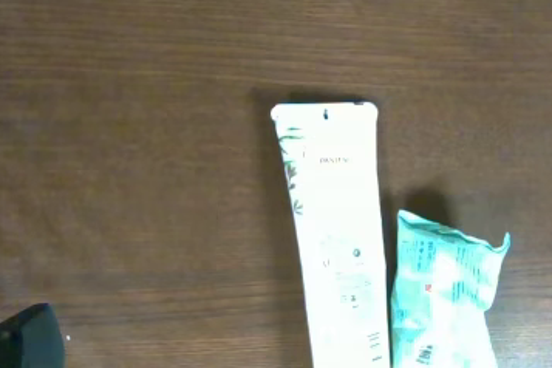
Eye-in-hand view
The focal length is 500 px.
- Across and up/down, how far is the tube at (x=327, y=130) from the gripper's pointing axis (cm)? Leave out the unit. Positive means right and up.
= [0.7, -6.5]
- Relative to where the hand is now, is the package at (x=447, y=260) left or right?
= right
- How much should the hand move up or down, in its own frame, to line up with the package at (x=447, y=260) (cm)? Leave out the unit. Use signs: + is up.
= -13.6
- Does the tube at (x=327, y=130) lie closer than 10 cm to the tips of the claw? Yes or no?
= no
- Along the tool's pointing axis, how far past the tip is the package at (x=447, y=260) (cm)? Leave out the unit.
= 19.3
